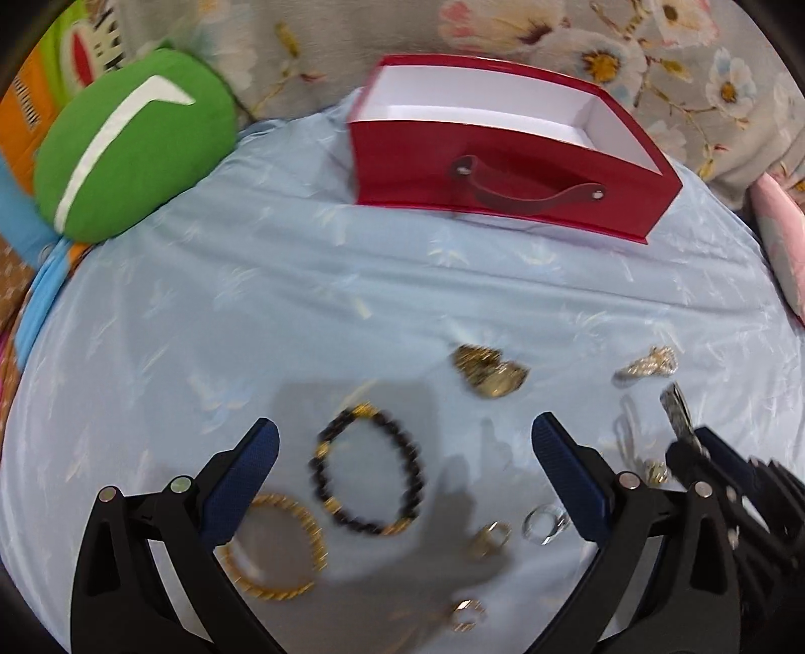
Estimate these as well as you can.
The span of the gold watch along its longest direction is 4.3 cm.
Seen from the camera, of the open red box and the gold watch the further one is the open red box.
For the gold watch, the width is 2.8 cm.
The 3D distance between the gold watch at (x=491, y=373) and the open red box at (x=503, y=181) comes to 17.1 cm.
